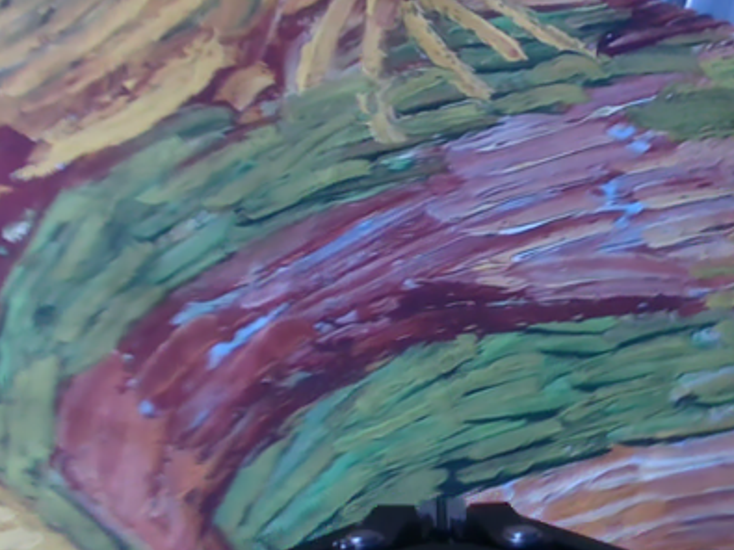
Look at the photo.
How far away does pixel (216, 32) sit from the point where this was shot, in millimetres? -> 387 mm
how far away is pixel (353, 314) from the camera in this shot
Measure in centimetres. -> 37.1 cm
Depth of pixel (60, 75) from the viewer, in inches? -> 15.4 in
